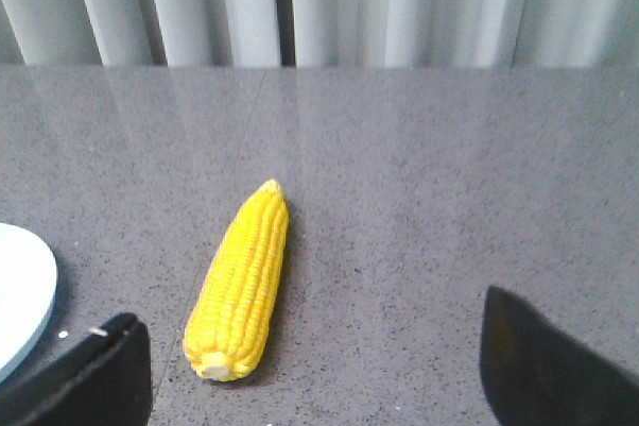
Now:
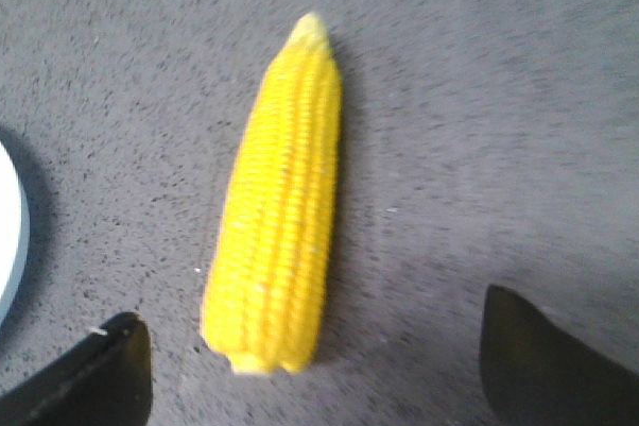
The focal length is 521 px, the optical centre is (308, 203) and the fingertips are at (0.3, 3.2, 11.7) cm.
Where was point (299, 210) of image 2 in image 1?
[258, 270]
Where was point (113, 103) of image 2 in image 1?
[128, 231]
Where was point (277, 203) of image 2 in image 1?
[244, 265]
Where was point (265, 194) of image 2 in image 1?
[237, 261]
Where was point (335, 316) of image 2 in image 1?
[275, 356]
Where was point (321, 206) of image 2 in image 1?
[272, 273]
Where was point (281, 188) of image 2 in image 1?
[247, 257]
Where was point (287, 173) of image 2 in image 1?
[251, 250]
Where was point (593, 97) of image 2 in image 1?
[445, 235]
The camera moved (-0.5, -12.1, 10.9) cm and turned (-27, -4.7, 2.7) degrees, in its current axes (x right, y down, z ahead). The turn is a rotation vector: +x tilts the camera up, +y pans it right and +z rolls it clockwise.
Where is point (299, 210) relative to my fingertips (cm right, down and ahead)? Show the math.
In image 1: (258, 270)
Lens distortion: small
With the camera's turn undone = (258, 270) rotated by (27, 4.7, -2.7) degrees = (297, 18)
Parallax in y = 18 - 210 = -192 px
Pixels from centre = 18 - 203 = -185 px
Depth = (focal length * move down - pixels from centre * move ahead) / parallax = (521 * (-12.1) - (-185) * 10.9) / (-192) = (-6304.1 - (-2016.5)) / (-192) = -4287.6 / (-192) = 22.3 cm
Right of the camera = (x - centre x) * depth / focal length = (299 - 308) * 22.3 / 521 = -0.4 cm
Down from the camera = (y - centre y) * depth / focal length = (210 - 203) * 22.3 / 521 = 0.3 cm
From the fingertips = (right, down, depth) - fingertips = (-0.4, 0.3, 22.3) - (0.3, 3.2, 11.7) = (-0.7, -2.9, 10.6) cm
Is that point where the fingertips would close? no
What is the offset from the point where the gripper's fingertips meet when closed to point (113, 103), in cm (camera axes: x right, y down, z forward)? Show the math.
In image 1: (128, 231)
Lens distortion: small
With the camera's turn undone = (128, 231) rotated by (27, 4.7, -2.7) degrees = (157, -17)
Parallax in y = -17 - 103 = -120 px
Pixels from centre = -17 - 203 = -220 px
Depth = (focal length * move down - pixels from centre * move ahead) / parallax = (521 * (-12.1) - (-220) * 10.9) / (-120) = (-6304.1 - (-2398)) / (-120) = -3906.1 / (-120) = 32.6 cm
Right of the camera = (x - centre x) * depth / focal length = (113 - 308) * 32.6 / 521 = -12.2 cm
Down from the camera = (y - centre y) * depth / focal length = (103 - 203) * 32.6 / 521 = -6.3 cm
From the fingertips = (right, down, depth) - fingertips = (-12.2, -6.3, 32.6) - (0.3, 3.2, 11.7) = (-12.5, -9.5, 20.9) cm
Is that point where the fingertips would close? no
